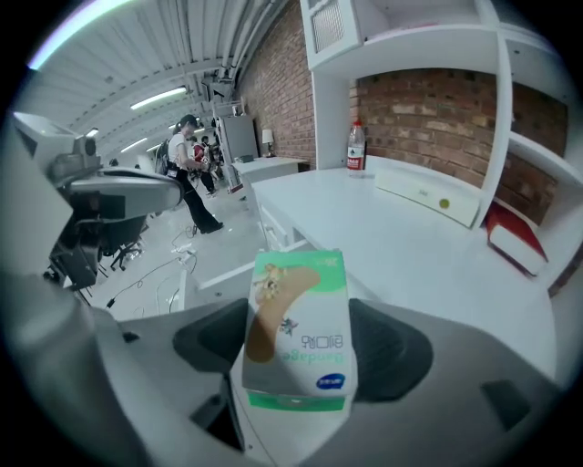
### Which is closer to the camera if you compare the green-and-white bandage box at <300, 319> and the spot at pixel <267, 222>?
The green-and-white bandage box at <300, 319>

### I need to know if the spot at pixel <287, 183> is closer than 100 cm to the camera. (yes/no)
Yes

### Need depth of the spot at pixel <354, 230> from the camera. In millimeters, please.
242 mm

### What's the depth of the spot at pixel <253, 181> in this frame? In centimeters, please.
110.0 cm

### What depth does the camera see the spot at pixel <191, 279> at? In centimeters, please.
22.3 cm

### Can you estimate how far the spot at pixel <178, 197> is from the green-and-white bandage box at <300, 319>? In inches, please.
5.8 in

